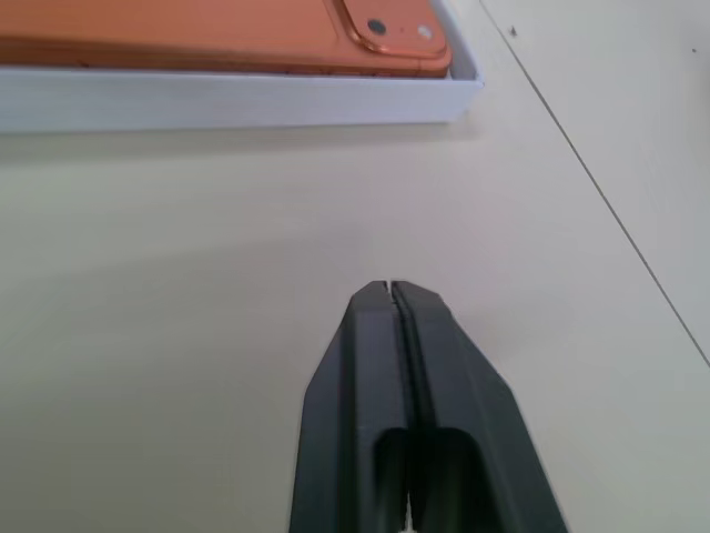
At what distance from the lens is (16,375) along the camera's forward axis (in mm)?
93

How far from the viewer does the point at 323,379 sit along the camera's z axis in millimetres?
67

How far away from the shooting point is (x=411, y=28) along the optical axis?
0.549 feet

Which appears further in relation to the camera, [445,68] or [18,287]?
[445,68]

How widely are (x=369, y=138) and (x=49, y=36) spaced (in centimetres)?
9.8

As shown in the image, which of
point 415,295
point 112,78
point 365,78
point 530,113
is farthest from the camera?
point 530,113

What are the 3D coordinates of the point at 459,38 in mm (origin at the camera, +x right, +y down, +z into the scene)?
(46, -95, 182)

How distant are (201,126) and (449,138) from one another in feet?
0.316

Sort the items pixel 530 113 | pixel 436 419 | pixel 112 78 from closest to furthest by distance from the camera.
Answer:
pixel 436 419 → pixel 112 78 → pixel 530 113

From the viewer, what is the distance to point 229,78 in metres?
0.131

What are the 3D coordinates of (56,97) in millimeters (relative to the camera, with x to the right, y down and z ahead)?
(-79, -45, 116)

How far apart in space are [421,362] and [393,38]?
13.6 cm

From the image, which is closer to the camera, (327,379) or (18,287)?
(327,379)

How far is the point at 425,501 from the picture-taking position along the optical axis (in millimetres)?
63

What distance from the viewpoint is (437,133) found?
17.5 centimetres

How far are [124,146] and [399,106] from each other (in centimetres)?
9.5

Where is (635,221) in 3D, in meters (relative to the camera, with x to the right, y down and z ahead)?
(0.136, -0.021, 0.207)

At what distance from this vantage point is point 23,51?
0.376ft

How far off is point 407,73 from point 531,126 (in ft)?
0.253

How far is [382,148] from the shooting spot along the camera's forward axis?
0.522ft

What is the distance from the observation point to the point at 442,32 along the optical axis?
17.4 cm

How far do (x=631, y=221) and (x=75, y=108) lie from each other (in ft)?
0.747

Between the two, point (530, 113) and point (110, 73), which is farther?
point (530, 113)
